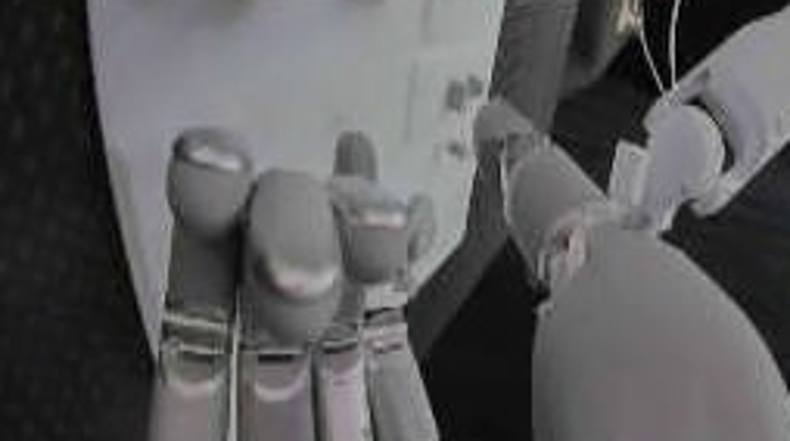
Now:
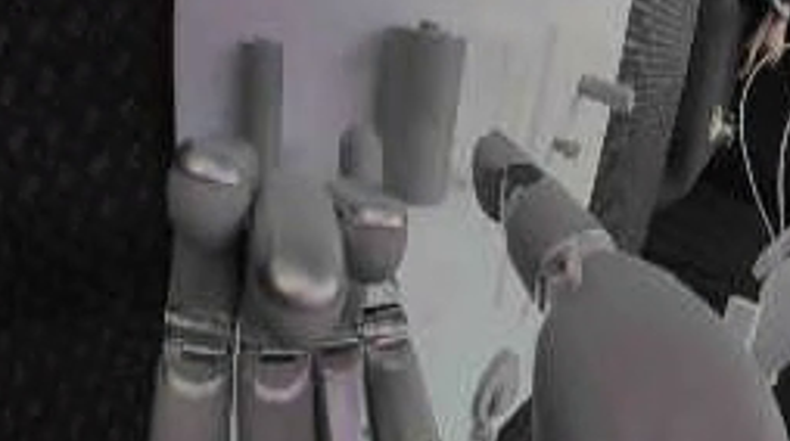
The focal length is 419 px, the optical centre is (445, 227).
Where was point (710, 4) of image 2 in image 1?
out of view
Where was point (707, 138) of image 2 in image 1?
[615, 28]
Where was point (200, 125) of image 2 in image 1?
out of view
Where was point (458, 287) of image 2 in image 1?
[366, 111]
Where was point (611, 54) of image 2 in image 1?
out of view
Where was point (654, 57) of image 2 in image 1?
out of view
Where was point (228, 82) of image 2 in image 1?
out of view
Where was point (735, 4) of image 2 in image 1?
out of view
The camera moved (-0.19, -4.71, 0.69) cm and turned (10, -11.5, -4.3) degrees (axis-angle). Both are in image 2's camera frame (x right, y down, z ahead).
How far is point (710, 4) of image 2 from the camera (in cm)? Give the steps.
In image 1: out of view, so can't triangulate
Depth by eye ~ 114.9 cm
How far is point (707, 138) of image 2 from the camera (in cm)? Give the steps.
In image 1: (615, 28)
Lens distortion: too large to triangulate
Depth by eye ~ 133.9 cm
